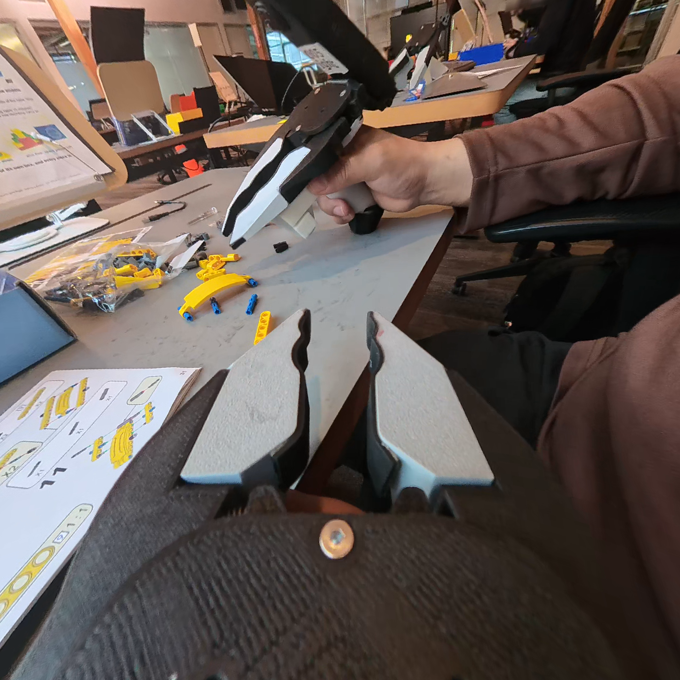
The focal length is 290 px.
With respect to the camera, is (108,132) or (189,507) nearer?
(189,507)

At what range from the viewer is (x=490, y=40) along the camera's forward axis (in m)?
2.44

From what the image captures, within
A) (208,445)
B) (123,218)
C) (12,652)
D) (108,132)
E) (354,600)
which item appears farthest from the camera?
(108,132)

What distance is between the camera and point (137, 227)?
1.621ft

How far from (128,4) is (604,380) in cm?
817.9

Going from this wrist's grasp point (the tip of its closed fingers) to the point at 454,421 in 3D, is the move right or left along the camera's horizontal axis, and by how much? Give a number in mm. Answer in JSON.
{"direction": "right", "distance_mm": 31}

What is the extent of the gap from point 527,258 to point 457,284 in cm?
28.2

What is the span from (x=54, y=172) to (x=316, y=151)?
1.649ft

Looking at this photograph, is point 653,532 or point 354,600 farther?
point 653,532

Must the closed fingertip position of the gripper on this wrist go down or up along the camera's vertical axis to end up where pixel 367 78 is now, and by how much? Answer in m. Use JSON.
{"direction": "up", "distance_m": 0.192}

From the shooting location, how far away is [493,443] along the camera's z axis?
0.07 m

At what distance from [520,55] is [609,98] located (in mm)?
2973

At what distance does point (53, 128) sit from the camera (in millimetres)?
466

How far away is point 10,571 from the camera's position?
11.3 cm

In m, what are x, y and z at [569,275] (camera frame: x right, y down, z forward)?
(0.514, -0.145, 0.638)

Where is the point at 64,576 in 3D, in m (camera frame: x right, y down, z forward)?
(-0.110, 0.094, 0.114)

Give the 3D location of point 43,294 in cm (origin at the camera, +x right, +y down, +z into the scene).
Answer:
(-29.6, -4.6, 28.5)

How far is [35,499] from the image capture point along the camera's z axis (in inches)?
5.41

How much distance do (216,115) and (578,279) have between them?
4921 millimetres

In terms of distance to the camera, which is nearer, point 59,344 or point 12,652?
point 12,652

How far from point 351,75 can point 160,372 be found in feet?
0.87

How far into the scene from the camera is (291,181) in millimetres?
224

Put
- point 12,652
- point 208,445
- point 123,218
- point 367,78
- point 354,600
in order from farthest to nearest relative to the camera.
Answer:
point 123,218
point 367,78
point 12,652
point 208,445
point 354,600

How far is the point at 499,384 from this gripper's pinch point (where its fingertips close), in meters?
0.18

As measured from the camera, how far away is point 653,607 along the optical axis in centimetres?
10.3

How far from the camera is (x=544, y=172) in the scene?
0.26 m

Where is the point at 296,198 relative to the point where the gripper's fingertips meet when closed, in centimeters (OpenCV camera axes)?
(-3.8, -10.8, 9.6)
